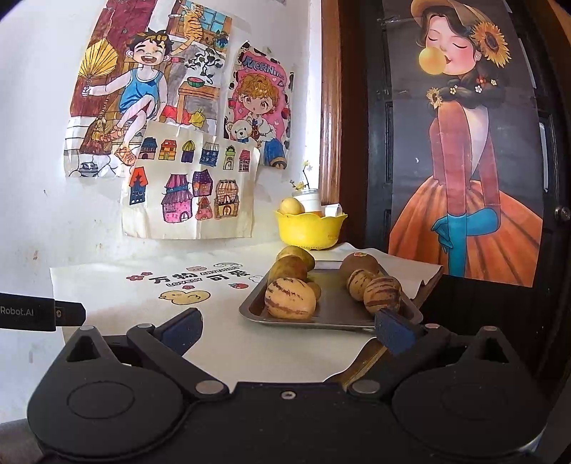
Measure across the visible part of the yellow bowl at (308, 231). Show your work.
Actual size ≈ 16.7 cm
Opposite edges: (278, 230), (339, 232)
Apparent size = √((339 - 278)² + (232 - 230)²) = 61 px
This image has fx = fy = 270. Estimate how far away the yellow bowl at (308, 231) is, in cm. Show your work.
Depth = focal length × actual size / apparent size = 270 × 16.7 / 61 = 73.9 cm
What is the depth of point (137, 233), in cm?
48.1
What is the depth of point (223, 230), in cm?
66.7
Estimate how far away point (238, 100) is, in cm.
64.1
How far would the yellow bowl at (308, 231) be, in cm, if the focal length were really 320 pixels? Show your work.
Depth = focal length × actual size / apparent size = 320 × 16.7 / 61 = 87.6 cm
